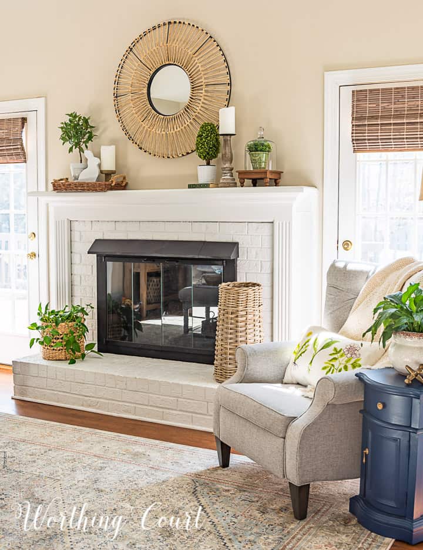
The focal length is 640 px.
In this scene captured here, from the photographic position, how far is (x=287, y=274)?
385 cm

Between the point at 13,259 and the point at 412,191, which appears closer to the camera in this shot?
the point at 412,191

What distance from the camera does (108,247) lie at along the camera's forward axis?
4.37 meters

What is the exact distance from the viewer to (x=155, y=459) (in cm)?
319

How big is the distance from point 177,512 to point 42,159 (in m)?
3.08

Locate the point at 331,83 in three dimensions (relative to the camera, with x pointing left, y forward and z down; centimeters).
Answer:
(-71, 379, -114)

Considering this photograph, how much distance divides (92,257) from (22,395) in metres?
1.05

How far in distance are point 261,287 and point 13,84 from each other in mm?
2640

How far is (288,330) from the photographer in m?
3.88

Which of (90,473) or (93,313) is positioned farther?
(93,313)

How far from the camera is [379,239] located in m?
3.82

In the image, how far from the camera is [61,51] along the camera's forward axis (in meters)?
4.64

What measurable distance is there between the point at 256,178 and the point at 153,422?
1.58 metres

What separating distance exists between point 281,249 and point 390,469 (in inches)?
66.9

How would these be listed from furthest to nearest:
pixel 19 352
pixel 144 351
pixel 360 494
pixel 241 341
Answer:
pixel 19 352 > pixel 144 351 > pixel 241 341 > pixel 360 494

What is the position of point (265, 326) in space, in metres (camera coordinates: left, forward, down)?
(-0.34, 3.96, 0.32)

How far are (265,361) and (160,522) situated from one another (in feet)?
3.02

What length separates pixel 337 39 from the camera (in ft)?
12.3

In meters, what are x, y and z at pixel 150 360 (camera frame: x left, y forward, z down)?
(0.40, 4.23, 0.57)

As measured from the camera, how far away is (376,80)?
3689mm

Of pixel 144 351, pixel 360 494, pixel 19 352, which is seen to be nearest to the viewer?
pixel 360 494

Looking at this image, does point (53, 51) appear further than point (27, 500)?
Yes

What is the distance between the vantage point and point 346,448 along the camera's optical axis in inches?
102
